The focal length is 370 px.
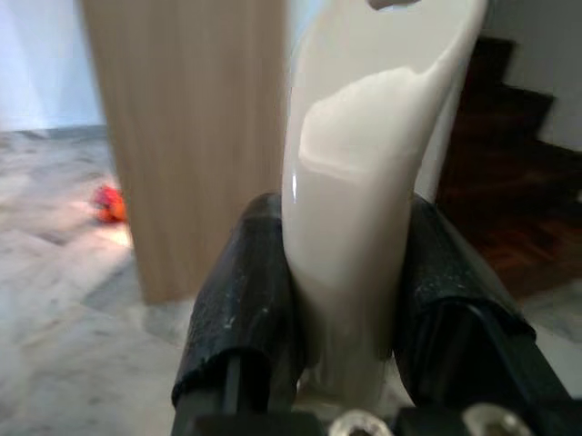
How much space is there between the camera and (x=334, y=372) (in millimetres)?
69

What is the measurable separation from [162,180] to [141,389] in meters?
0.52

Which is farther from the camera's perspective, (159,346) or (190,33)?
(159,346)

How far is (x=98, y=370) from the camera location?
0.94 meters

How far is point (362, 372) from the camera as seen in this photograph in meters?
0.07

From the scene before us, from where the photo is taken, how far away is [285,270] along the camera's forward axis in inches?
2.44

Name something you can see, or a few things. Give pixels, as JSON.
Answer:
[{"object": "cream dustpan handle", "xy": [363, 164]}]

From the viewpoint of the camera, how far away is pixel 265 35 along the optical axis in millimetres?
864

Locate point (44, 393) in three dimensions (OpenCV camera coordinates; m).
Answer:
(-0.592, 0.436, 0.885)

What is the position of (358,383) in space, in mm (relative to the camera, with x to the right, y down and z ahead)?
(13, 33, 72)

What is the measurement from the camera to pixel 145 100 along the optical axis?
855 mm

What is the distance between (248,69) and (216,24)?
0.12 meters

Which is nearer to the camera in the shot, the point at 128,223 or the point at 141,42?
the point at 141,42

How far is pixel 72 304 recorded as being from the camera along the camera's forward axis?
3.810 ft

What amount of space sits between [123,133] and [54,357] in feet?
2.06

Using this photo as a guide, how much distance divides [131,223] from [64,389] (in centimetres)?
42.9

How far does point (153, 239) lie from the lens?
1.04 meters
